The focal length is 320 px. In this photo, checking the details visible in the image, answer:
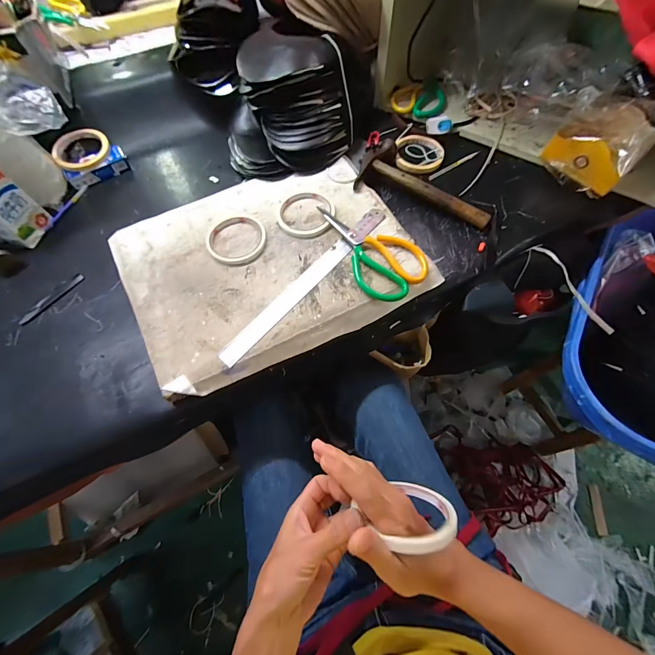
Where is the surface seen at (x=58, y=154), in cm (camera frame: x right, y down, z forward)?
(-47.9, -30.8, 56.6)

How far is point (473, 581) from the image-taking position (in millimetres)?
272

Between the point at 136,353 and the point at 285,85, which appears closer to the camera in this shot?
the point at 136,353

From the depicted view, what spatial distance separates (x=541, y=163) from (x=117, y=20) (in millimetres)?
883

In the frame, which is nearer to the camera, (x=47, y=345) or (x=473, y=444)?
(x=47, y=345)

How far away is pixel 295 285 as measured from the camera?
1.464 feet

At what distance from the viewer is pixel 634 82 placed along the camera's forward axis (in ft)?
1.58

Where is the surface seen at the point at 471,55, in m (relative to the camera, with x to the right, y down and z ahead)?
(0.282, -0.533, 0.623)

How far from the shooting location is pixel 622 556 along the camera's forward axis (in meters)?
0.87

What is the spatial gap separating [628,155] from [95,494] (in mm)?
1400

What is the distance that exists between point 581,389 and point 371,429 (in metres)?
0.32

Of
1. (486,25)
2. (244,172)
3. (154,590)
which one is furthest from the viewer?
(154,590)

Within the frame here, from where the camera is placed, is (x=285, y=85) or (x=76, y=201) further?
(x=76, y=201)

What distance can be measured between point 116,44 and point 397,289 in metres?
0.78

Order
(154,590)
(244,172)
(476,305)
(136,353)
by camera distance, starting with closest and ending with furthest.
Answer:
(136,353)
(476,305)
(244,172)
(154,590)

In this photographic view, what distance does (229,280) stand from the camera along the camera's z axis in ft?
1.48

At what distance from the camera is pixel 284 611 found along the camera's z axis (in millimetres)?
249

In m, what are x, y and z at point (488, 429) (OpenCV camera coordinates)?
(0.505, 0.320, 0.996)

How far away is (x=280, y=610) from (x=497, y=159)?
2.324 ft

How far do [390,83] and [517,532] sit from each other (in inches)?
44.36

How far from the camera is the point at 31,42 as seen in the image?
0.49 meters

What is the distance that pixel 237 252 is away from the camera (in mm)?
472

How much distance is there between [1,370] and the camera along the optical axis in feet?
1.42
